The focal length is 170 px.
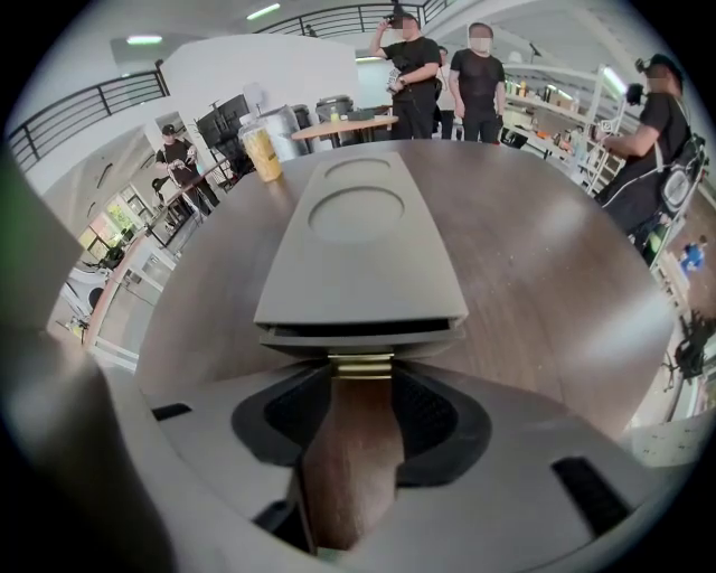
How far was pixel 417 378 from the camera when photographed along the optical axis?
0.082m

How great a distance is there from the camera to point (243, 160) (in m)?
2.445

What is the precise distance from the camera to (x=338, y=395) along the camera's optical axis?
119 mm

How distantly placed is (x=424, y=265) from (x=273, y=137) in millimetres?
2809

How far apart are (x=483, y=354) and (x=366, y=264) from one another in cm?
12.5

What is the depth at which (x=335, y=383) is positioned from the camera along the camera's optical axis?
0.411 feet

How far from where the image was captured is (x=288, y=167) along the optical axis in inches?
17.27

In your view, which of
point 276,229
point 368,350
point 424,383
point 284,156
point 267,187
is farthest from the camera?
point 284,156

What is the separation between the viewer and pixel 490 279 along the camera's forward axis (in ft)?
0.500

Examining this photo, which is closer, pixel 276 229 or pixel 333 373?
pixel 333 373

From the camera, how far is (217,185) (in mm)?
2800

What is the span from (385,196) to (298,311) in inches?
4.79

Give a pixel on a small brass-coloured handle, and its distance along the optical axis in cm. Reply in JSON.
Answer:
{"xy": [361, 366], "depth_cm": 10.4}

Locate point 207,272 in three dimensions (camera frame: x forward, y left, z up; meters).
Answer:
(0.227, 0.253, 0.018)

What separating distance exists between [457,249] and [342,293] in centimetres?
15.9

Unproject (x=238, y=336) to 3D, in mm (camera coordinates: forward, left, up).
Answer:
(158, 131, -58)

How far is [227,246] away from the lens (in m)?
0.254

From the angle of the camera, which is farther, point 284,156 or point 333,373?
point 284,156
